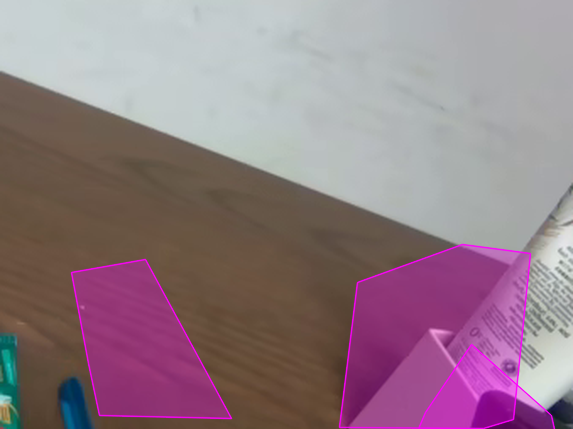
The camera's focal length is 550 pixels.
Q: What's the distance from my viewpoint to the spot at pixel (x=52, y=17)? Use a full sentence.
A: The spot at pixel (x=52, y=17) appears at a camera distance of 53.5 centimetres.
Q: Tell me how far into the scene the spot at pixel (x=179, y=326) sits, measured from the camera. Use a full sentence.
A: In this image, the depth of the spot at pixel (x=179, y=326) is roughly 36.2 centimetres.
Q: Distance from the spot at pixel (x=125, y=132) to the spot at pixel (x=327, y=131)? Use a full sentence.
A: The spot at pixel (x=327, y=131) and the spot at pixel (x=125, y=132) are 22.0 centimetres apart.
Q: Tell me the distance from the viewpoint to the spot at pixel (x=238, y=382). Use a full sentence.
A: The spot at pixel (x=238, y=382) sits 34.7 centimetres from the camera.
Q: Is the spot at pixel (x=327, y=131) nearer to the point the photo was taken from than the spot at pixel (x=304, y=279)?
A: no
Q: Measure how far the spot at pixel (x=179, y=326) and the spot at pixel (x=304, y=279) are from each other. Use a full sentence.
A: The spot at pixel (x=179, y=326) and the spot at pixel (x=304, y=279) sit about 15.1 centimetres from each other.
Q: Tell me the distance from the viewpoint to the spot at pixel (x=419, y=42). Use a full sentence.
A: Relative to the camera, the spot at pixel (x=419, y=42) sits at a depth of 58.9 centimetres.
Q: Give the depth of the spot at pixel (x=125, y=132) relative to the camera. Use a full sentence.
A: Relative to the camera, the spot at pixel (x=125, y=132) sits at a depth of 56.4 centimetres.
